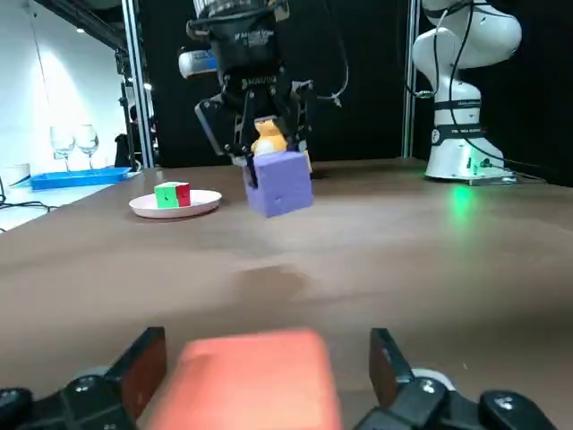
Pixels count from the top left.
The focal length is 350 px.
Up or down in my own frame, to aim at the purple foam cube block? Go up.
How far away along the pointing direction is the purple foam cube block from the gripper fingertips? I'd say 7.7 inches.
